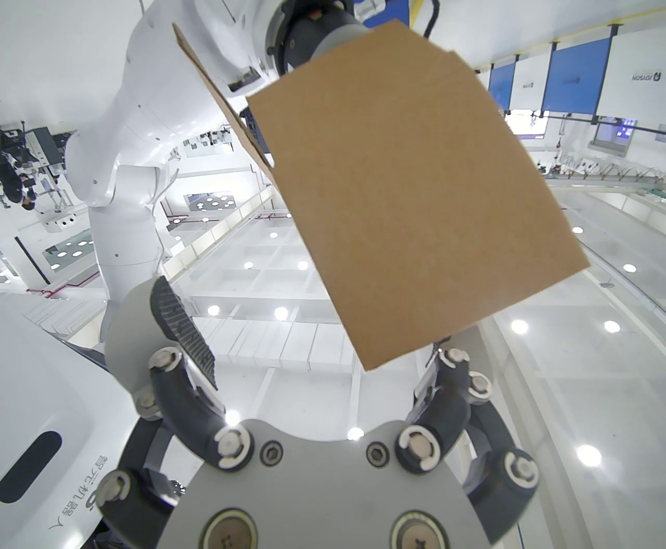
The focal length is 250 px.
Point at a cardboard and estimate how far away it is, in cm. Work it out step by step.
Pixel: (428, 222)
Edges: (302, 237), (511, 133)
Size in pixels = sqrt((511 - 302)^2 + (237 - 133)^2) = 233 px
Real size: about 7.4 cm
Depth = focal length * real size / size in pixels = 250 * 7.4 / 233 = 7.9 cm
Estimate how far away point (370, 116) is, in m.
0.08
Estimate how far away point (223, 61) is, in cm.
20.7
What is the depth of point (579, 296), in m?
3.87
